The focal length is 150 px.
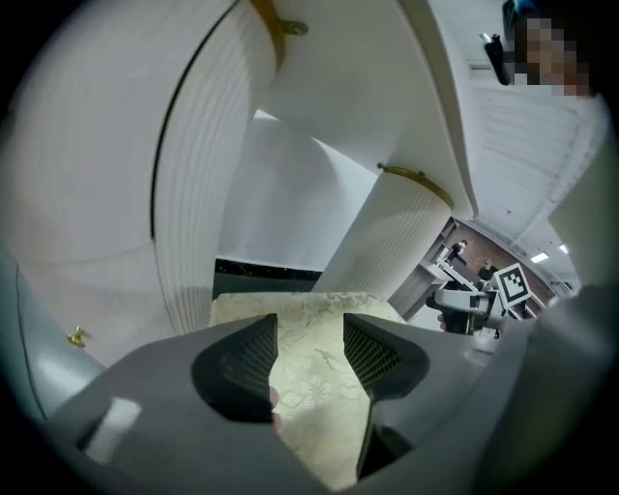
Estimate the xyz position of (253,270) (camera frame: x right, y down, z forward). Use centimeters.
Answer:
(-30.1, 13.1, 77.0)

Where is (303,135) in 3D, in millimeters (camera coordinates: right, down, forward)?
(-23, -457, 520)

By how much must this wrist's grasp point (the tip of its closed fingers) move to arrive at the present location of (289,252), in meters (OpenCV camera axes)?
(-0.116, -0.017, 0.706)

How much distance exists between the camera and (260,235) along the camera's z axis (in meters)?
0.694

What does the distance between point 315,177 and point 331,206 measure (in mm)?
178

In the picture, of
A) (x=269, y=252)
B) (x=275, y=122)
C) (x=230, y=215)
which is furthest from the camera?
(x=269, y=252)

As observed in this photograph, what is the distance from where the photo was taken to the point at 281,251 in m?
0.792

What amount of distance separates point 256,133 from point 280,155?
0.415 feet

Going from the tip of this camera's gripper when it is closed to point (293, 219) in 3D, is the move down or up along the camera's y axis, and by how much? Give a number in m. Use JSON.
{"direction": "up", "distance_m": 0.185}

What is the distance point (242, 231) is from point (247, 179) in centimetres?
23.9

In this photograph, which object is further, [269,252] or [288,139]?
[269,252]

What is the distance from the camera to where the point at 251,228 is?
0.659 meters

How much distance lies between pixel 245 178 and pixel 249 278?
48.3cm

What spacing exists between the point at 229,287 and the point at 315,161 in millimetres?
700

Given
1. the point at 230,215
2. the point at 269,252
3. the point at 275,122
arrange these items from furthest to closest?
the point at 269,252 → the point at 230,215 → the point at 275,122

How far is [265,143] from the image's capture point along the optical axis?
0.490m

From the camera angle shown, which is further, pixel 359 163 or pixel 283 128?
pixel 359 163

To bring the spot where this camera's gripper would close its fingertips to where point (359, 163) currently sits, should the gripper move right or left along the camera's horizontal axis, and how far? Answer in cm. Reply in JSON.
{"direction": "right", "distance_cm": 24.4}

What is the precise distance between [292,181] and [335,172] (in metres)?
0.214

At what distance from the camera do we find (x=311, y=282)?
3.018 ft

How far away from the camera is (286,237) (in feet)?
2.479

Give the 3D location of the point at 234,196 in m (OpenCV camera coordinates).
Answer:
(-0.308, -0.206, 0.553)

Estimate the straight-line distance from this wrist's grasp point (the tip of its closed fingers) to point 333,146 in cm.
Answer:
66.9

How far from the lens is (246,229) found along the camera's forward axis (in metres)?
0.651

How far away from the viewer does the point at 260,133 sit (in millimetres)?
463

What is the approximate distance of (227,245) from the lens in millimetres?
653
